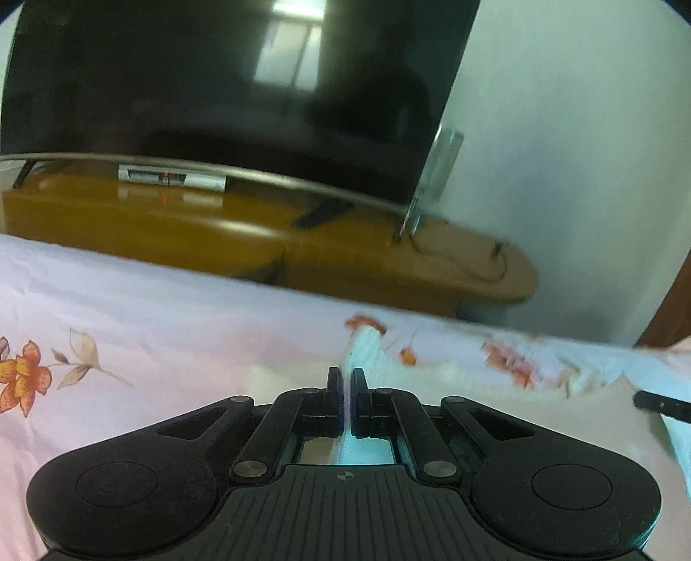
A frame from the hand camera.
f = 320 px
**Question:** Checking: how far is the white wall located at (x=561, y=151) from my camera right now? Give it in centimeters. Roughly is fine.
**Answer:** About 81 cm.

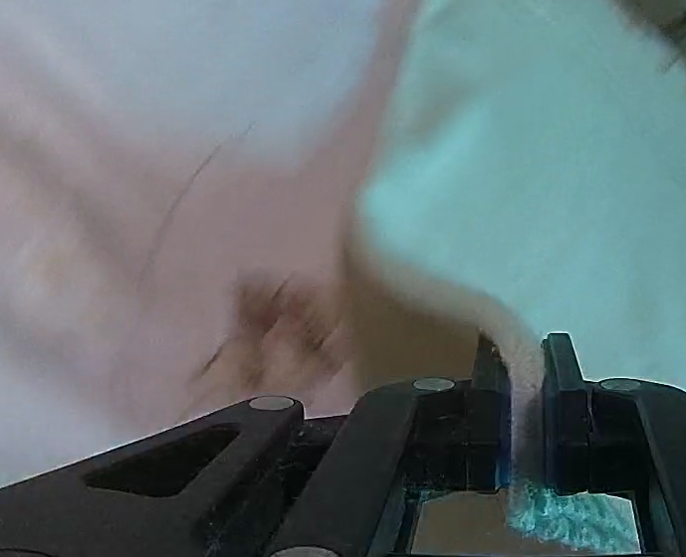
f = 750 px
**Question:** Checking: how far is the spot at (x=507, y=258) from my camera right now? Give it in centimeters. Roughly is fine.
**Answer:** About 25 cm.

